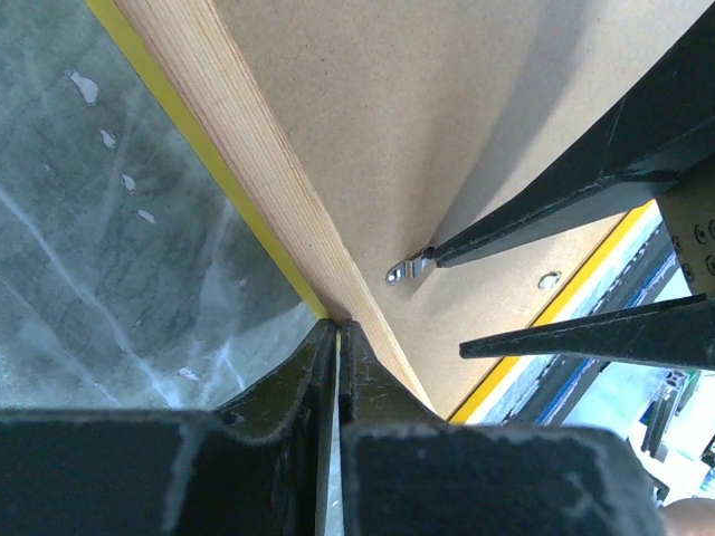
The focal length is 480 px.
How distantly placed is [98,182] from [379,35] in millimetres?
75

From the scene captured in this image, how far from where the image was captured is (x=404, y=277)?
0.566ft

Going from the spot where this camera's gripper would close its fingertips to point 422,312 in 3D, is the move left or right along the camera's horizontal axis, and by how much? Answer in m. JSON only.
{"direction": "right", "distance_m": 0.031}

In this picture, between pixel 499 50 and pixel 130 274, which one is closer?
pixel 130 274

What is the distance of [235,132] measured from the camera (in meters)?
0.10

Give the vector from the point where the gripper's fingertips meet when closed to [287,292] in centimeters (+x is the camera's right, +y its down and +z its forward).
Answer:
(-1.6, -1.1, 0.5)

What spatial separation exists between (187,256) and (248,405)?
0.06 m

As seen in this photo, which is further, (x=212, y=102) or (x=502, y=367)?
(x=502, y=367)

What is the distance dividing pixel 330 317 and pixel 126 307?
55 millimetres

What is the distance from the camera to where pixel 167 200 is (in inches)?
4.53

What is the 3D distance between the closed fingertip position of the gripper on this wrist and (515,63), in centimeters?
10.6

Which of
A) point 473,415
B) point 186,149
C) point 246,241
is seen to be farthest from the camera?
point 473,415

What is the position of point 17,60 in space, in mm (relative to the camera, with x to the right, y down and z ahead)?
(-61, -37, 86)

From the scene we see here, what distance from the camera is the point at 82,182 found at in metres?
0.10

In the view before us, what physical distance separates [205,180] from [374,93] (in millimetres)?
50

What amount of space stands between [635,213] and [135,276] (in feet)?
0.93

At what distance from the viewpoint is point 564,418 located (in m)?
0.43

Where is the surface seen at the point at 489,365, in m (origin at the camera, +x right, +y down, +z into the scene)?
(0.070, 0.052, 0.255)

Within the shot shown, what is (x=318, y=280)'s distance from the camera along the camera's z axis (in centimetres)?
13.3

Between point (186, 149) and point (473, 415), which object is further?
point (473, 415)

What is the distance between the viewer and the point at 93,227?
0.350ft

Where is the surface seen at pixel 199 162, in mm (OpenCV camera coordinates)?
(-38, -25, 116)

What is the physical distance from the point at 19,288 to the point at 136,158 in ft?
0.12

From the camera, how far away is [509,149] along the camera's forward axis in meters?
0.18

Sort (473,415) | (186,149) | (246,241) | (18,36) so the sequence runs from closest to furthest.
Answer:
(18,36) < (186,149) < (246,241) < (473,415)

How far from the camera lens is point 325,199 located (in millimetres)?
133

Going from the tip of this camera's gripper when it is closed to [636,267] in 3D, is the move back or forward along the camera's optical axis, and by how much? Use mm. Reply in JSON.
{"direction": "forward", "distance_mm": 239}
